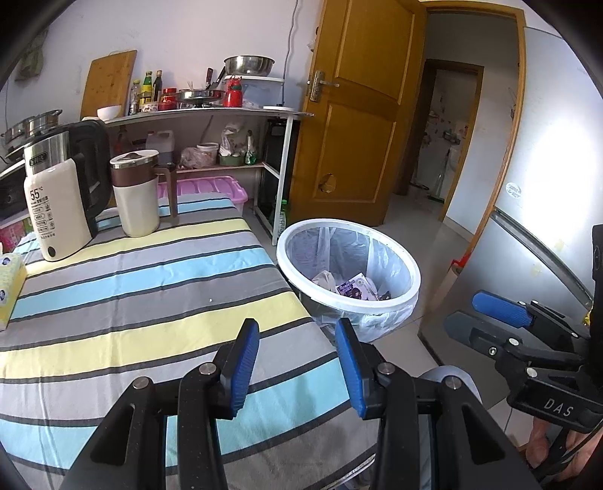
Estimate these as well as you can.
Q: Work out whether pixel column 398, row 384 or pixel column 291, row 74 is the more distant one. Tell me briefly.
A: Pixel column 291, row 74, by depth.
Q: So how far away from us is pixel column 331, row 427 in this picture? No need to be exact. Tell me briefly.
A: 16 centimetres or so.
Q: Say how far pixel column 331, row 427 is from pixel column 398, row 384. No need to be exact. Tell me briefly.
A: Roughly 13 centimetres.
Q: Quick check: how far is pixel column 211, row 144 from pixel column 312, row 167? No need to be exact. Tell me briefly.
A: Roughly 60 centimetres in a straight line.
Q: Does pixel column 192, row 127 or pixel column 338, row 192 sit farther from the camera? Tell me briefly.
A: Pixel column 338, row 192, I'd say.
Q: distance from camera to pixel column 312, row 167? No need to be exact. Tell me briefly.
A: 124 centimetres.
